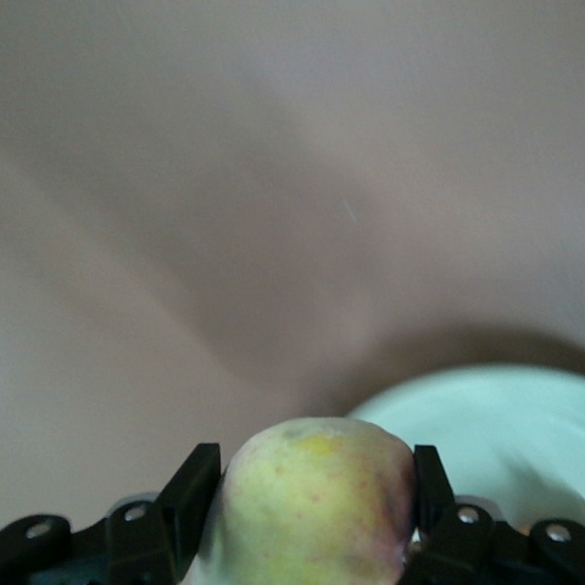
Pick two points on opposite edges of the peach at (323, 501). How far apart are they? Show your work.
Real size: about 5.6 cm
Opposite edges: (215, 501), (412, 501)
Size in the image = 412 - 215 = 197 px
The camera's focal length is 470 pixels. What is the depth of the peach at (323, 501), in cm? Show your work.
Distance = focal length * real size / size in the image = 470 * 5.6 / 197 = 13.4 cm
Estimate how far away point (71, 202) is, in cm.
25.1
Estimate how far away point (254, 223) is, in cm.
24.1
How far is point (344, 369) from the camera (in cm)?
26.2
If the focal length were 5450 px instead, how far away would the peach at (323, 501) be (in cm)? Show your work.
Distance = focal length * real size / size in the image = 5450 * 5.6 / 197 = 154.9 cm
